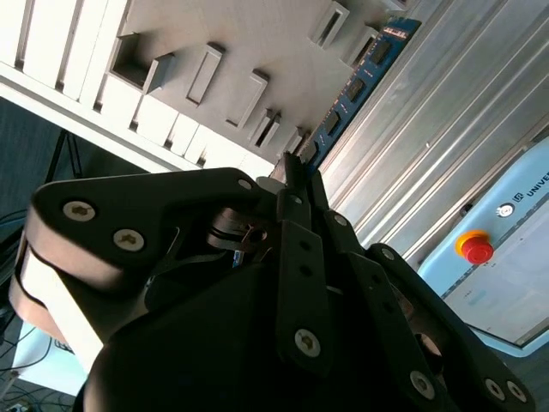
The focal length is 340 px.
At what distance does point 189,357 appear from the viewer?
6.1cm

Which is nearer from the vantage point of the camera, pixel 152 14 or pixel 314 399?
pixel 314 399

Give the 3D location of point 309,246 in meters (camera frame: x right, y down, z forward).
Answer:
(0.010, 0.013, 0.100)

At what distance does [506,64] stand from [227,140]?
277mm

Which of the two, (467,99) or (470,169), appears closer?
(467,99)

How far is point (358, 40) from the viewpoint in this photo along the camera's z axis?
294mm

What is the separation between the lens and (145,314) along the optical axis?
68 millimetres

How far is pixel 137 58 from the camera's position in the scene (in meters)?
0.318

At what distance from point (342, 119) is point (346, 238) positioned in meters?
0.060

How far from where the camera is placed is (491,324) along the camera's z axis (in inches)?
17.35

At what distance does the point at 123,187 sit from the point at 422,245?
0.401 m

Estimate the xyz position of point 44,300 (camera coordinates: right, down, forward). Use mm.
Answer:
(-55, 23, 81)

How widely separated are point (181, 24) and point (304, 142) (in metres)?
0.155

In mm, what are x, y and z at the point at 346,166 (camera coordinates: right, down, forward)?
(79, -40, 371)

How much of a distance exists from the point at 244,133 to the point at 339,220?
23.5cm

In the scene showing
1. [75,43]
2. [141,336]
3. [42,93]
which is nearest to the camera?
[141,336]

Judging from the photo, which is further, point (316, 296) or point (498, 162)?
point (498, 162)

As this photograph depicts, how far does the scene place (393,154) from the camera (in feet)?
1.186

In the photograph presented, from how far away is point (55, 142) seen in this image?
123.2 centimetres

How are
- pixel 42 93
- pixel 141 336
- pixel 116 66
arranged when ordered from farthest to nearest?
pixel 42 93 → pixel 116 66 → pixel 141 336

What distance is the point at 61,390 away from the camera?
1.750 metres

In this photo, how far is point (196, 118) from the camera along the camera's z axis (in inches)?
13.55

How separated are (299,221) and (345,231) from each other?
22 millimetres
